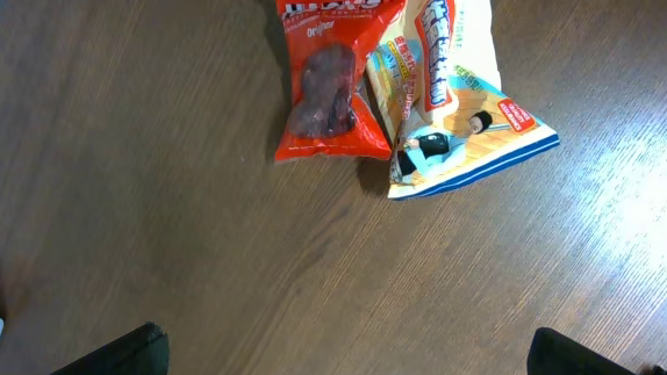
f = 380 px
To get rid of the packet located at <464, 134> with a single half-width crop, which side should I cut away, left or right?
right

To remove the packet located at <464, 134> from the shot by discarding one half, left or right, which half goes?
right

